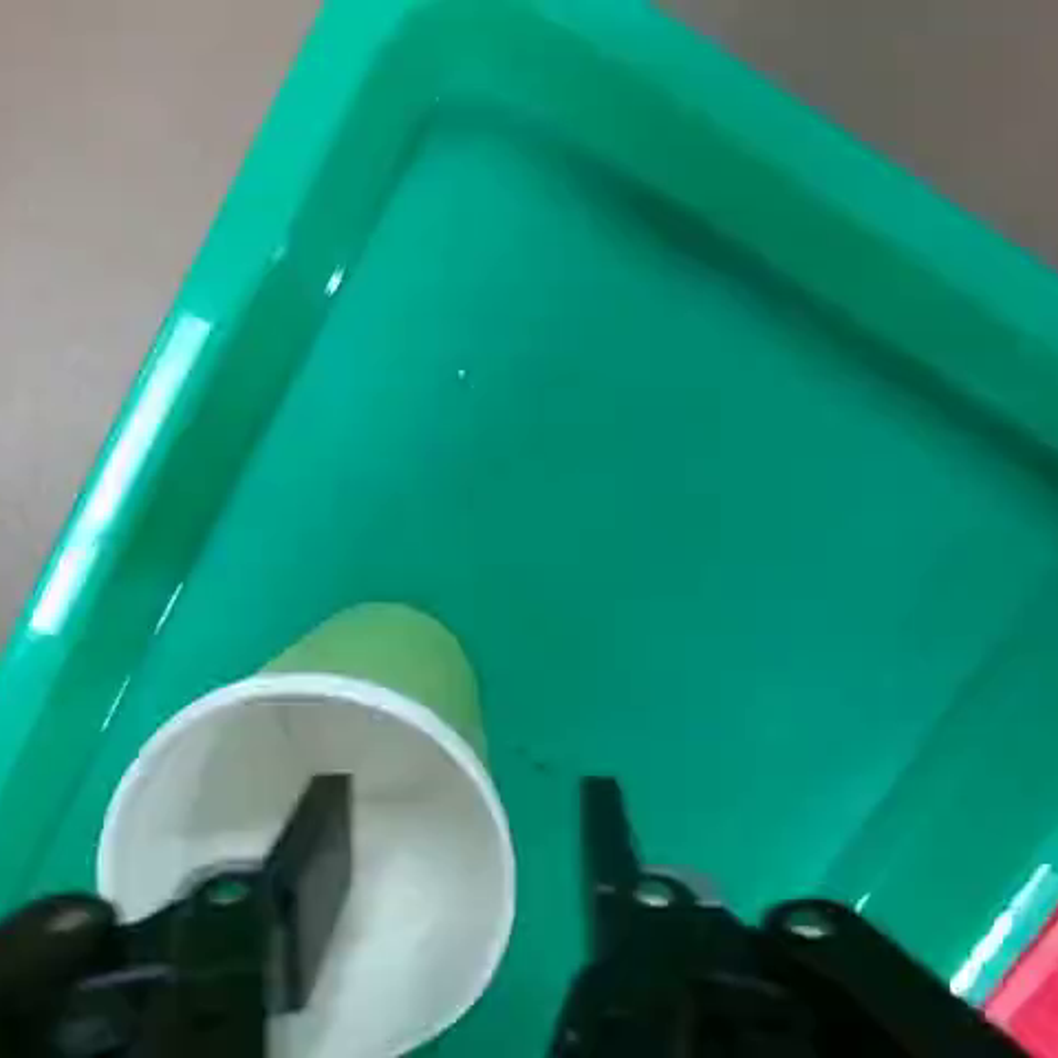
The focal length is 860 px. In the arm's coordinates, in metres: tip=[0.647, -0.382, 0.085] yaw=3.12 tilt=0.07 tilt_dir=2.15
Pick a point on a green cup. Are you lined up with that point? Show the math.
Green cup: at (417, 882)
Spot straight below the gripper: (467, 818)
Error right in the picture ~ -0.011 m
Error up in the picture ~ -0.018 m
Picture right, in the arm's axes = (cos(yaw), sin(yaw)) = (cos(3.12), sin(3.12)) = (-1.000, 0.022)
Picture up, in the arm's axes = (-sin(yaw), cos(yaw)) = (-0.022, -1.000)
Move = error right * picture right + error up * picture up = -0.011 * (-1.000, 0.022) + (-0.018) * (-0.022, -1.000) = (0.011, 0.018) m
Target = tip + move = (0.647, -0.382) + (0.011, 0.018) = (0.658, -0.364) m
Length of the move = sqrt(0.011**2 + 0.018**2) = 0.021 m
Lined up (within 0.02 m)? 0.021 >= 0.02, so no
